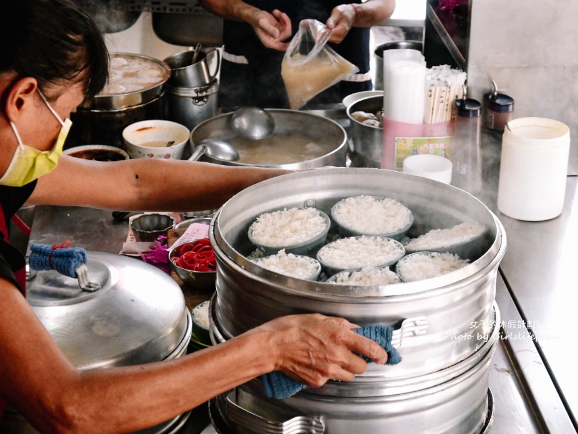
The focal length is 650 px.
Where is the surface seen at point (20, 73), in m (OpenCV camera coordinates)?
(-0.57, -0.30, 1.37)

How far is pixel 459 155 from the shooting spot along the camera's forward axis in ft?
8.67

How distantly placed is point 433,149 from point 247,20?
1.42 metres

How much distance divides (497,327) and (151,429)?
93 cm

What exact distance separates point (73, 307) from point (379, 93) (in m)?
2.12

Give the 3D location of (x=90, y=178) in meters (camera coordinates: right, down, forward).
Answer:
(-0.64, -0.12, 2.10)

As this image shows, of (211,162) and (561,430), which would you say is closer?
(561,430)

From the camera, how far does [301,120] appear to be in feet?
10.2

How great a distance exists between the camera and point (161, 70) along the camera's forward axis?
11.9ft

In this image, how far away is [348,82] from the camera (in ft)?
13.2

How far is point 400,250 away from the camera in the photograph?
174cm

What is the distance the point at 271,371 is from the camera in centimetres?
139

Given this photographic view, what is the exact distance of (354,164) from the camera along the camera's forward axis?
3.04 m

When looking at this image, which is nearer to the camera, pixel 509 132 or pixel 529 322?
pixel 529 322

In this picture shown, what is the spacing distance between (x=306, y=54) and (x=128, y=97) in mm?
905

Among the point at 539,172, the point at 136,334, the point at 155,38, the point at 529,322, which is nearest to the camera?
the point at 136,334

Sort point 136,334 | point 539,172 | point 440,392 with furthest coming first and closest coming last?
point 539,172 > point 136,334 > point 440,392

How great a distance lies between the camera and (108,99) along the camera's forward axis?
3.18 m

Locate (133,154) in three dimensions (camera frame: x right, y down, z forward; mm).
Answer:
(-737, -295, 3075)

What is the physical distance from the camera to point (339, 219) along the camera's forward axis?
73.2 inches

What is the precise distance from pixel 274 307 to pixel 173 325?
18.5 inches

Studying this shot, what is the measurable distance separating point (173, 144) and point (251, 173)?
1.22 meters

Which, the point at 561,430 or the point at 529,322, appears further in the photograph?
the point at 529,322
